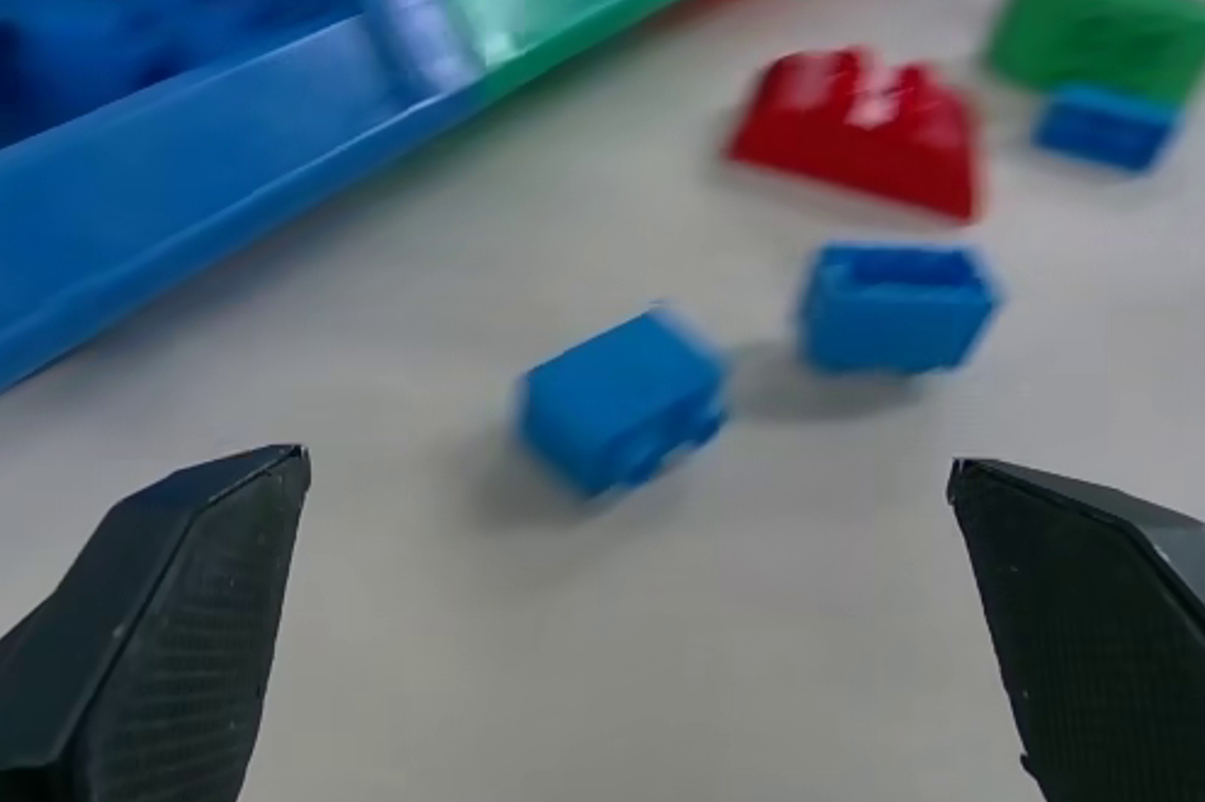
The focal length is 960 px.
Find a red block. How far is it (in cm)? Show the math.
Location: (810, 127)
Edges: (757, 92), (975, 151)
Apparent size = √((975 − 757)² + (151 − 92)²) = 226 px
True size ≈ 5.2 cm
Distance = focal length × true size ÷ apparent size = 960 × 5.2 ÷ 226 = 22.1 cm
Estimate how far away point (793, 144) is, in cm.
22.6
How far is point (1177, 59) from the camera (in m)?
0.251
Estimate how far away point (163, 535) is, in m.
0.072
